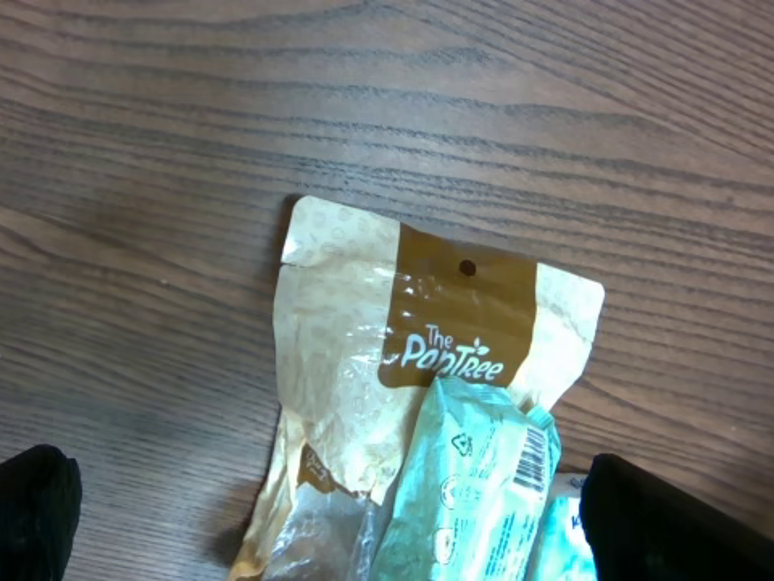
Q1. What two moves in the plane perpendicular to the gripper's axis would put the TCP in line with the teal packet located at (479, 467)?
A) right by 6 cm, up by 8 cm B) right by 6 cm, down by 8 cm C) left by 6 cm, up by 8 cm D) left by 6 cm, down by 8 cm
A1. B

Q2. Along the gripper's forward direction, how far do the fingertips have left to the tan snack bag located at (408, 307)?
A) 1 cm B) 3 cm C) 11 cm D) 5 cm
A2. C

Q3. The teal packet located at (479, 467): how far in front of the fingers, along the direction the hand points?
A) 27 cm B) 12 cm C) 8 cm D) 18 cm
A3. C

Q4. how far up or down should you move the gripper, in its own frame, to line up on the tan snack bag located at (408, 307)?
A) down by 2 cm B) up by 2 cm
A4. A

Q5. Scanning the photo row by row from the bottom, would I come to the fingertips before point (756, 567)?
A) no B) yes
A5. A

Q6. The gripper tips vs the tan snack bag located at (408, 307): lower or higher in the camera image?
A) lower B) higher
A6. A

